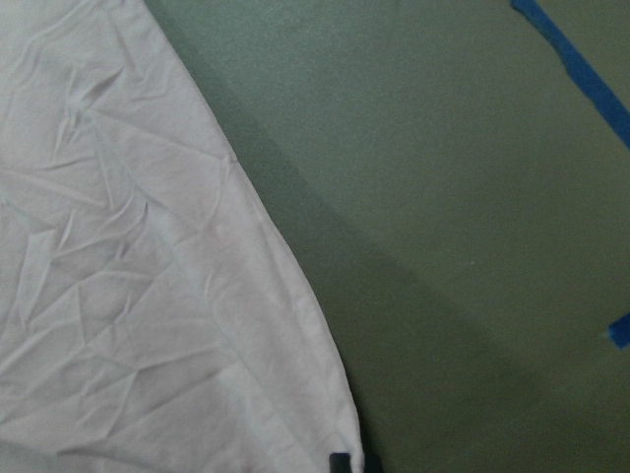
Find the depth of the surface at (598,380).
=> 7.3in
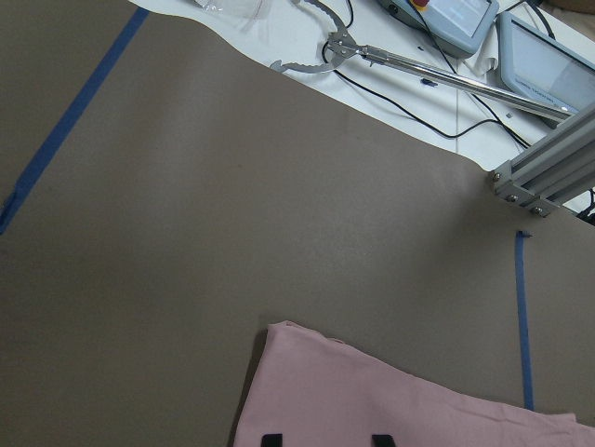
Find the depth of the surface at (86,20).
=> 13.5in
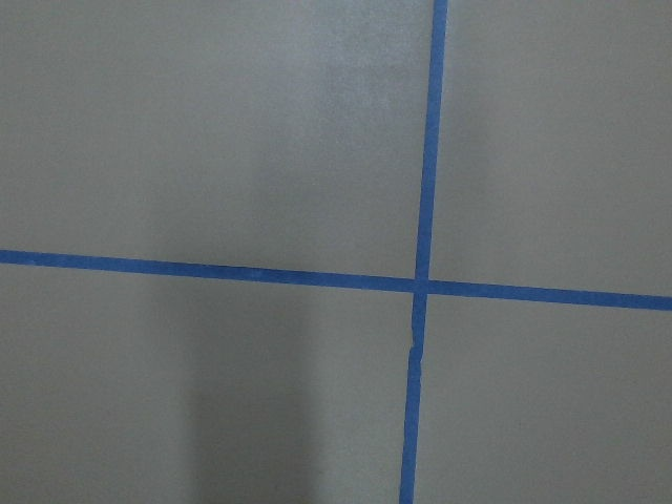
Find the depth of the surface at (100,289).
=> 14.2in
